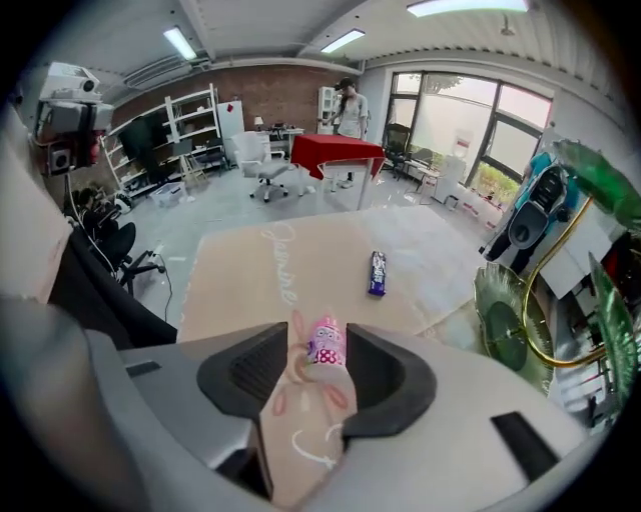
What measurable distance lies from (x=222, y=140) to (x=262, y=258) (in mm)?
3904

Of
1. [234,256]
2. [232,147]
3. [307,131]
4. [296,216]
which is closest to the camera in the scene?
[234,256]

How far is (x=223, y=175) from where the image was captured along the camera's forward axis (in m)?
2.738

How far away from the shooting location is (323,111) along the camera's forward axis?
10.674 feet

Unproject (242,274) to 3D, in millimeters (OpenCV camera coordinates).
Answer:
(-110, 34, 211)

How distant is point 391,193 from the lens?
230.8 centimetres

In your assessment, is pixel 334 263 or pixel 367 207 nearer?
pixel 334 263

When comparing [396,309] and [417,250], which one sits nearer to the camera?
[396,309]

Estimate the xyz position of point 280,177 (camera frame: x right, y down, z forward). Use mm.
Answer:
(-654, -1343, 2528)

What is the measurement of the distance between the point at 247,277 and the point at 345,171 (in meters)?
1.377

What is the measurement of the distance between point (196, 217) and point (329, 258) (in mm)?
2183

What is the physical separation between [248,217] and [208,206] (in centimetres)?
80.5

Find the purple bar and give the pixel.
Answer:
[377,272]

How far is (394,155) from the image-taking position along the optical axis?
9.127 ft

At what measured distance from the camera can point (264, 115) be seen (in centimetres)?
297.0

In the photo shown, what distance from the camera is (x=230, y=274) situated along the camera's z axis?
0.685 feet

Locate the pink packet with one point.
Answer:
[325, 345]

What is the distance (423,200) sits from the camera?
2221mm

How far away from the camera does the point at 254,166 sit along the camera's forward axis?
153.8 cm
